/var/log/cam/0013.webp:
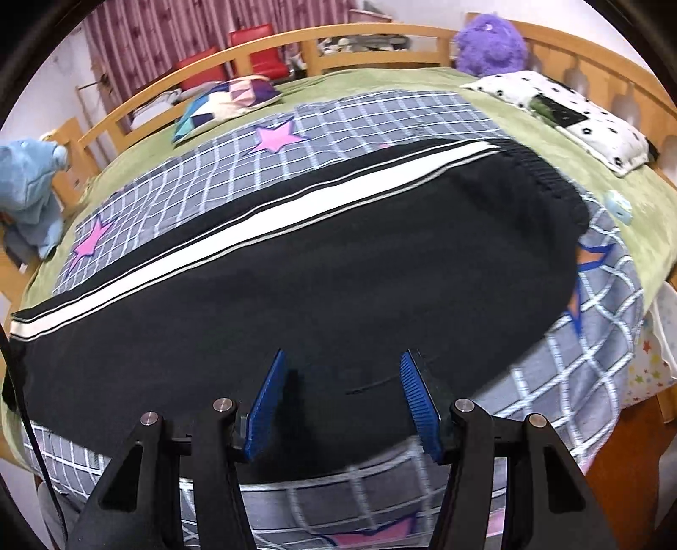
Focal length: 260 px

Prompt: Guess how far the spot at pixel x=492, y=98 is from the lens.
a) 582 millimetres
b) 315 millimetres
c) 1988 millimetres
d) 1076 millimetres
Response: a

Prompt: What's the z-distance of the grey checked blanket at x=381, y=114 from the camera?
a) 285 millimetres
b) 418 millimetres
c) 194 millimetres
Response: b

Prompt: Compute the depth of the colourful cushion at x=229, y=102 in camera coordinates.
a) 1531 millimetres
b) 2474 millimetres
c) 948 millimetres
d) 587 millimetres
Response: d

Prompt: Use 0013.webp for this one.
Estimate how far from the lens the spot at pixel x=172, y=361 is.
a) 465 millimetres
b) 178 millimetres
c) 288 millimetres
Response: b

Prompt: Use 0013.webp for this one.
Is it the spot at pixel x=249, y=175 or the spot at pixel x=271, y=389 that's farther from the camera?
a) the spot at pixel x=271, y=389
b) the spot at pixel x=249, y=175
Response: b

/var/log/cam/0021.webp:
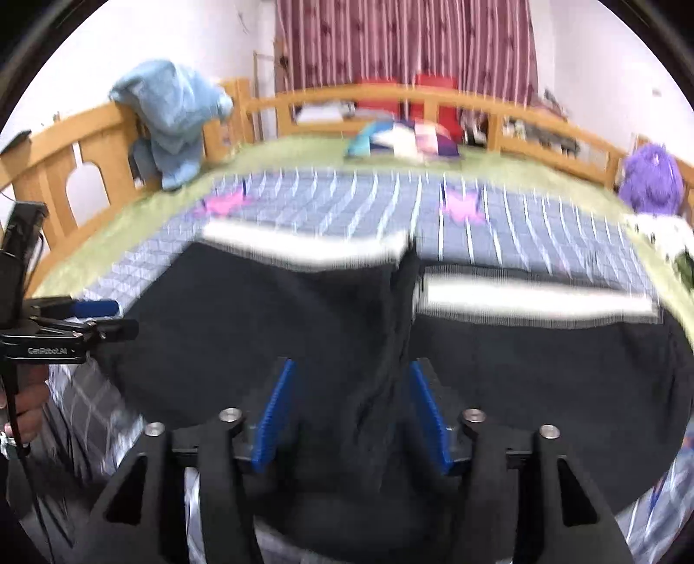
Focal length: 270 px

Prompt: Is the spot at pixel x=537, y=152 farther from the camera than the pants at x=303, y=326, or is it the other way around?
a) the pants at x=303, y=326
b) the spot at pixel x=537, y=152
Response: b

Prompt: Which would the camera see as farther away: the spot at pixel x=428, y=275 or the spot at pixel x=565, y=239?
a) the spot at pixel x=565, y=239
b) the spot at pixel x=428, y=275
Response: a

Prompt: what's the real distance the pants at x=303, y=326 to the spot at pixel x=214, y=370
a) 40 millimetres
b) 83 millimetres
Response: b

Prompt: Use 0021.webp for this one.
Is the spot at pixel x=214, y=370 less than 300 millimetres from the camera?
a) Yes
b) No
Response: a

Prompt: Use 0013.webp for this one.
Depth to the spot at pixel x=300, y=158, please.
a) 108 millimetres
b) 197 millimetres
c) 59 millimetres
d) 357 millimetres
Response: d

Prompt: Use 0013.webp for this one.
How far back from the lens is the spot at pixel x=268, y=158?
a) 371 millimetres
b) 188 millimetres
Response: a

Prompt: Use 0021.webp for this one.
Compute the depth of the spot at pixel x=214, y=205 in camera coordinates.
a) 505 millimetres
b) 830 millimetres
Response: a

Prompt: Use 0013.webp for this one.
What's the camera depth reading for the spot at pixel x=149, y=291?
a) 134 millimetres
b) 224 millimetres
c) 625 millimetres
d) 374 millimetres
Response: b

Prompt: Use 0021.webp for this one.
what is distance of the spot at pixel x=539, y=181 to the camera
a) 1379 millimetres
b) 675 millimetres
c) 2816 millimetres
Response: b

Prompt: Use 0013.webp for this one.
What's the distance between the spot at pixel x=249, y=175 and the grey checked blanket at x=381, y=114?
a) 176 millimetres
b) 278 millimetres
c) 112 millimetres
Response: b

